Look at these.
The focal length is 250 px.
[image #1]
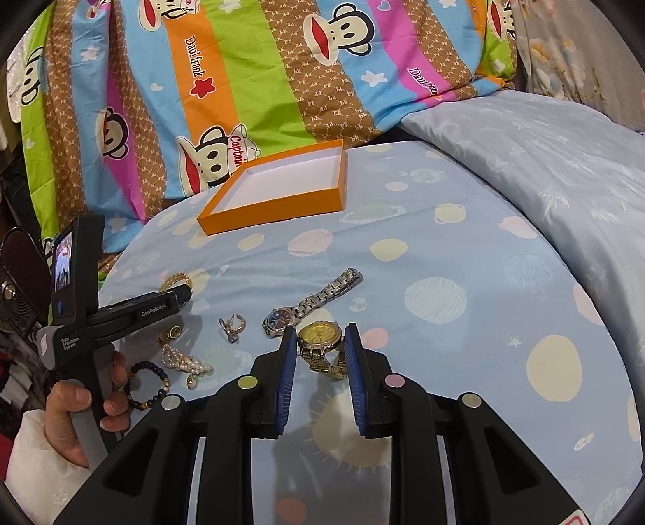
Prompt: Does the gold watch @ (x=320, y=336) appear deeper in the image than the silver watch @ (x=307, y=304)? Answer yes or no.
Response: No

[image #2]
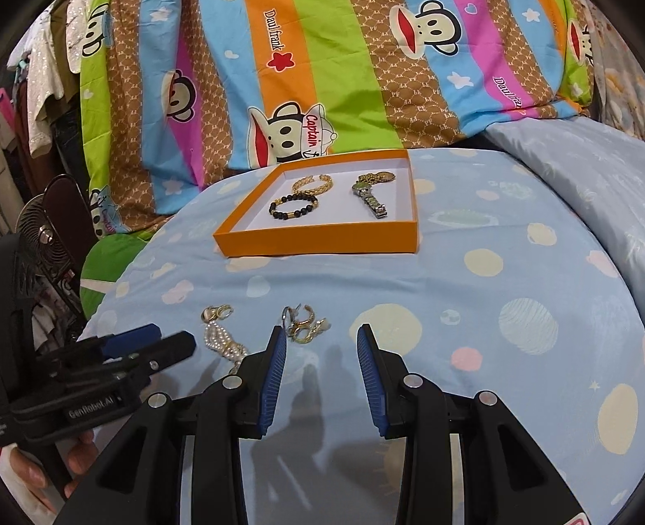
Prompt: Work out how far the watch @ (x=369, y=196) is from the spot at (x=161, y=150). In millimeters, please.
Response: 612 mm

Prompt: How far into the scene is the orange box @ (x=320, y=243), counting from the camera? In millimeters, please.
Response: 229 mm

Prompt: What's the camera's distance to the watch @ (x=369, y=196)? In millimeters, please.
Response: 289 mm

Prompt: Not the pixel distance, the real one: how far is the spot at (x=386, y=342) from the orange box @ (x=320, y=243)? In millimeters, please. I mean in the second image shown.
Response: 109 mm

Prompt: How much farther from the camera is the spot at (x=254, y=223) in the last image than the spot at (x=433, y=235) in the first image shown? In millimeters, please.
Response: 92 mm

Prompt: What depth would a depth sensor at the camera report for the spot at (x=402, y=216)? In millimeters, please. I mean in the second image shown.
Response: 255 mm

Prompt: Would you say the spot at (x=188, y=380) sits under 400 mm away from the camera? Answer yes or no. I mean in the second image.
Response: Yes

